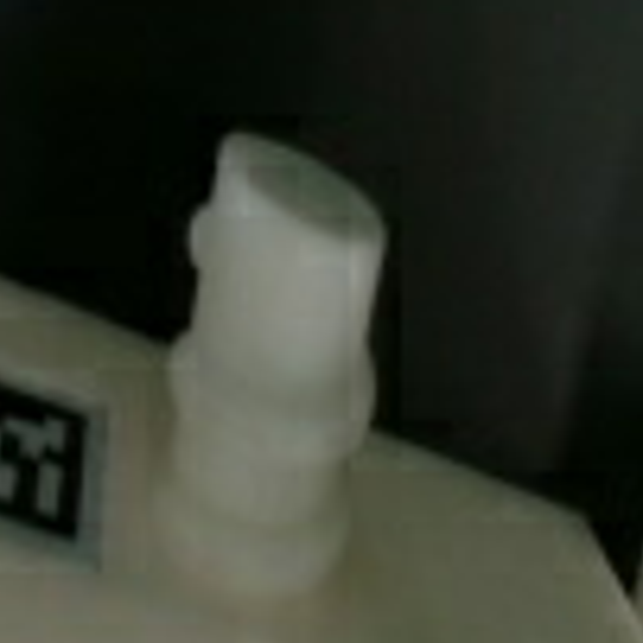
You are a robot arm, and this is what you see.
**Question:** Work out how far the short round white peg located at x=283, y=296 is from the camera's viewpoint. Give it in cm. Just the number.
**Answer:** 10.8

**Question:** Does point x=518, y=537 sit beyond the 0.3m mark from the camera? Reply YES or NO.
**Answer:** NO

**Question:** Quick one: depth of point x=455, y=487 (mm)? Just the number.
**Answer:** 150

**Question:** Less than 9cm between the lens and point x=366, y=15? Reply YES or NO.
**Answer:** NO

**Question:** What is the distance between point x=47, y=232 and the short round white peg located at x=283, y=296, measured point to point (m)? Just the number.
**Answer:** 0.048

